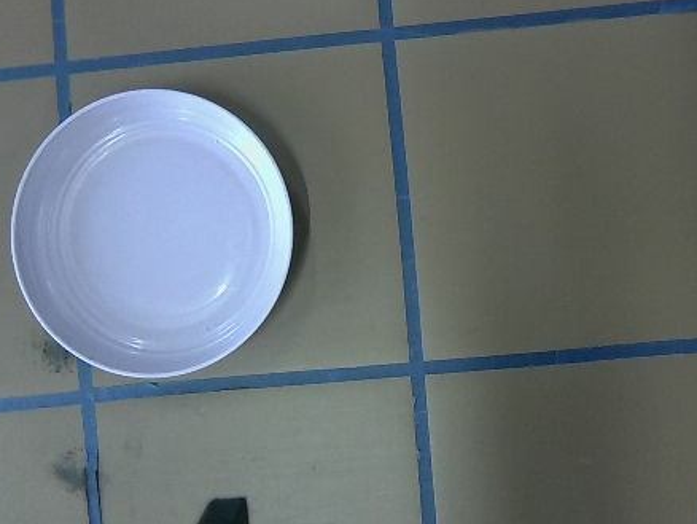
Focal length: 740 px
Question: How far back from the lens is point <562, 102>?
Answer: 49.9 cm

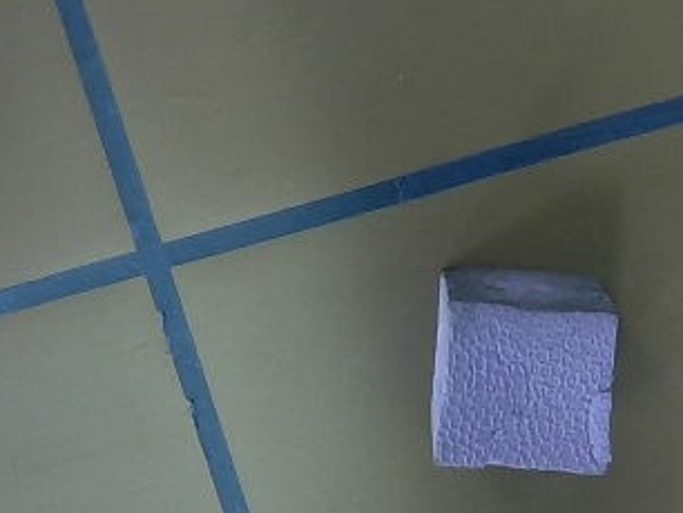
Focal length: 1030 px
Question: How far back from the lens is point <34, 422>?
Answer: 41.3 cm

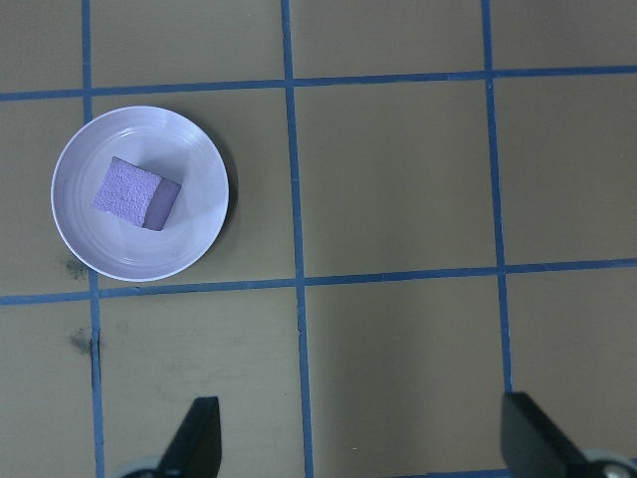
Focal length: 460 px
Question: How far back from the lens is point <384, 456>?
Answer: 53.2 cm

